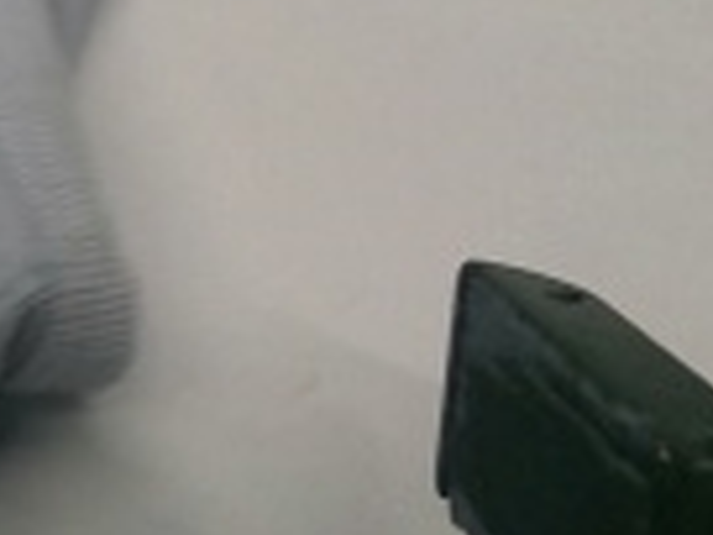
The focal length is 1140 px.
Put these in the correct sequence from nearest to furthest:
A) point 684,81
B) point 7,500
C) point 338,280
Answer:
point 7,500 → point 338,280 → point 684,81

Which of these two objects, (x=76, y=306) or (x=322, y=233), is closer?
(x=76, y=306)

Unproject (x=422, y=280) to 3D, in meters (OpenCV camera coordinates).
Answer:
(0.008, 0.002, 0.154)

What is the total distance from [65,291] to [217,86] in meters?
0.053

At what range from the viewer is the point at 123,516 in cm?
12.5

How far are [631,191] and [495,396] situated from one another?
0.084 m

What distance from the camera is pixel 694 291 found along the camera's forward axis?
16.3 cm

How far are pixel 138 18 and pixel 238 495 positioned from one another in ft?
0.260

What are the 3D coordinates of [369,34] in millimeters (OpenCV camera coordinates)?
(1, -36, 181)

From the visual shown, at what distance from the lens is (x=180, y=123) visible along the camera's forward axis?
0.530 ft

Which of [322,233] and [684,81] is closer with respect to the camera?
[322,233]

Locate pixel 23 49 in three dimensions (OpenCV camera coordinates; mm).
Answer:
(-48, -31, 158)

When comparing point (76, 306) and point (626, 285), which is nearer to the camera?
point (76, 306)

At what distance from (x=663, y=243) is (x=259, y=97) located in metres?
0.058

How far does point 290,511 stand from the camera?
13.1cm

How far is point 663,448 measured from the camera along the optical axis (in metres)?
0.074

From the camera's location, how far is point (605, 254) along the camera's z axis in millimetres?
164

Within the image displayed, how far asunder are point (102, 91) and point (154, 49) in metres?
0.012

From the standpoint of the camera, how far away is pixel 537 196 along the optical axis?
16.7 centimetres

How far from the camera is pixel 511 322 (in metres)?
0.094

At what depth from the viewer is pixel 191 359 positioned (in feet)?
0.457

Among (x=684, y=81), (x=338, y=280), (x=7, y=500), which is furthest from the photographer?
(x=684, y=81)
